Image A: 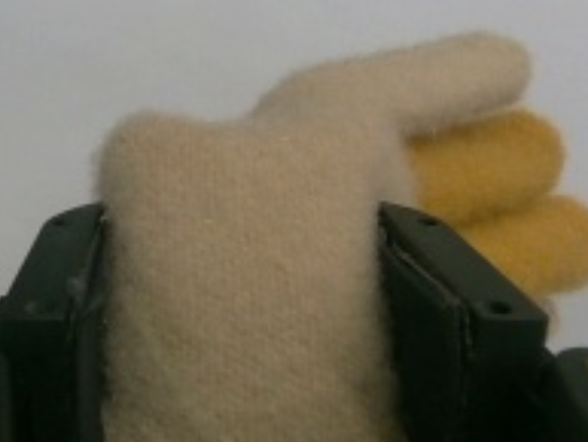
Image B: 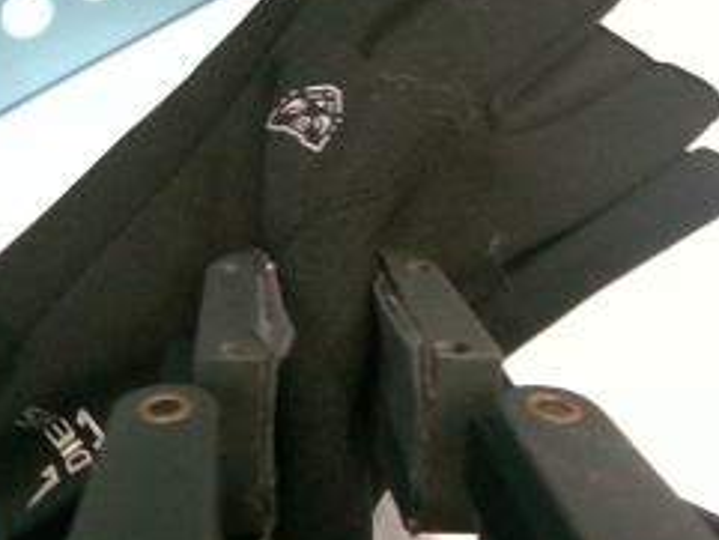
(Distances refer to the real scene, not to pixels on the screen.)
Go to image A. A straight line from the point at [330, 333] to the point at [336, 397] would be 9 mm long.
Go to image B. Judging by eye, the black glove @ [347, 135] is 110 mm from the camera.
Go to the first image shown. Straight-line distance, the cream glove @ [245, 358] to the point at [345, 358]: 14 mm.
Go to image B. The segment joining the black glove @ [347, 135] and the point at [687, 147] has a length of 62 mm.
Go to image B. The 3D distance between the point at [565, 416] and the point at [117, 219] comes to 72 mm.
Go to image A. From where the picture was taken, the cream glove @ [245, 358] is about 92 mm away.
